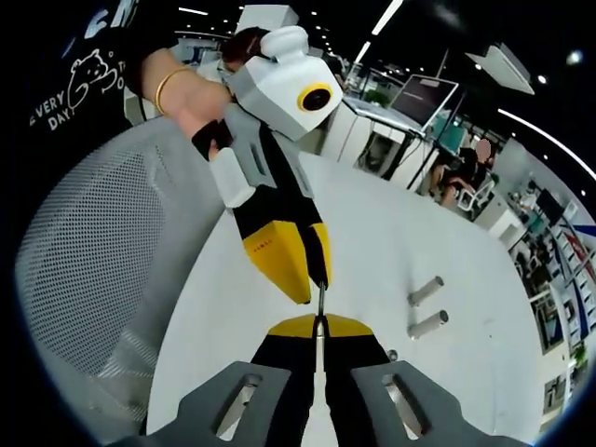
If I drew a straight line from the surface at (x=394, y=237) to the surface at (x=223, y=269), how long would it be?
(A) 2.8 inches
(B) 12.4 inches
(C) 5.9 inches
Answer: B
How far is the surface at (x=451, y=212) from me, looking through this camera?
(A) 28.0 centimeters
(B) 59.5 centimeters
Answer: B
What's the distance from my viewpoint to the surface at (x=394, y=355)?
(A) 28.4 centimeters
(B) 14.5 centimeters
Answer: B
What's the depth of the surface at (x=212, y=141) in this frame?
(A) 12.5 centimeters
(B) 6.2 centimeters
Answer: A
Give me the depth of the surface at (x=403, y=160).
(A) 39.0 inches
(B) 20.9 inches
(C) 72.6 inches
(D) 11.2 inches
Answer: C
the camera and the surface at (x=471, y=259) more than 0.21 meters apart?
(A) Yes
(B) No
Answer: A
